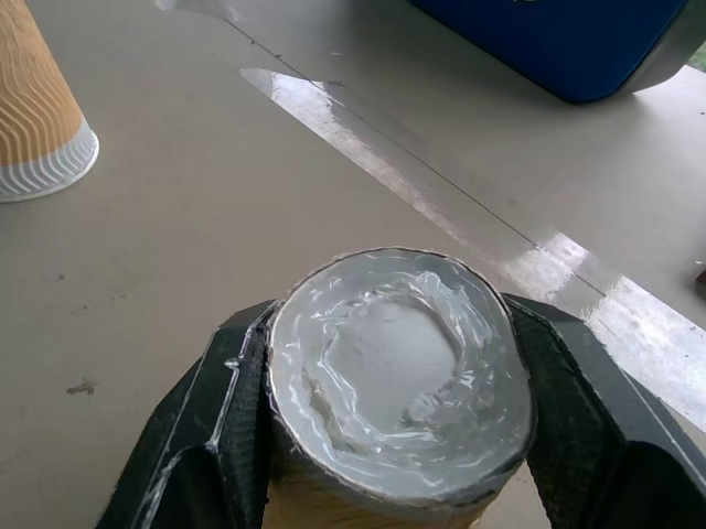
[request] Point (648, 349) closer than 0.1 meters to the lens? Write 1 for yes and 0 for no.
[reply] 0
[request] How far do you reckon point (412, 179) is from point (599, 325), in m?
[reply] 0.125 meters
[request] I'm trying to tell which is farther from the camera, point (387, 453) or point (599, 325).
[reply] Point (599, 325)
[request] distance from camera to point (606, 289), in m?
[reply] 0.219 meters
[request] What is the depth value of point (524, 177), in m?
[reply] 0.272 meters
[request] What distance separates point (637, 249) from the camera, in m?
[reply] 0.242 meters
